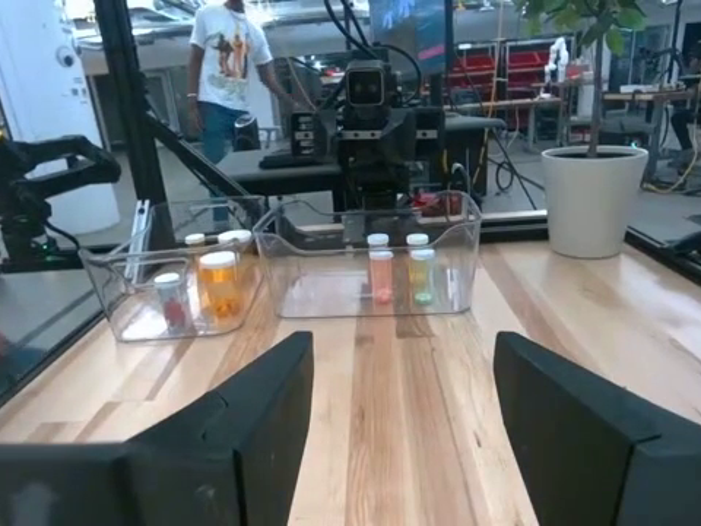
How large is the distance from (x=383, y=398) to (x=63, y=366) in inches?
13.90

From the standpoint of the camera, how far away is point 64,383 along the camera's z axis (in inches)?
18.69

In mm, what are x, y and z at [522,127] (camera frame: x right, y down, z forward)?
(1563, -1229, 4317)

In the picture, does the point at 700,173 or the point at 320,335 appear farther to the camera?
the point at 700,173

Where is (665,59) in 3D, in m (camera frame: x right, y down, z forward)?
(2.579, -1.668, 3.861)

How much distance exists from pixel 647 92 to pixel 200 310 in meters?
4.294

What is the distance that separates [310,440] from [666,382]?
1.015 feet

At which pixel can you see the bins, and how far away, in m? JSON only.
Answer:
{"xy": [368, 275], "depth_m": 0.551}

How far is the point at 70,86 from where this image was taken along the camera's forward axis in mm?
3395

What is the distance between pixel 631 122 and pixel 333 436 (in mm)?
4671

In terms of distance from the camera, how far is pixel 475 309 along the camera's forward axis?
1.850 feet

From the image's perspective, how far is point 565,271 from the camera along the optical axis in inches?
25.56

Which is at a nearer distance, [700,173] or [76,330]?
[76,330]

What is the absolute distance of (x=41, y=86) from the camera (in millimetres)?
3318

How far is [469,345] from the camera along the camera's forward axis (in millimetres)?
486

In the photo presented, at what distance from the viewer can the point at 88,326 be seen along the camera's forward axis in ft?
1.955

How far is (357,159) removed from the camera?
0.584 meters

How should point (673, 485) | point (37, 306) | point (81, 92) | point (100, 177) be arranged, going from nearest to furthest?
point (673, 485), point (37, 306), point (100, 177), point (81, 92)
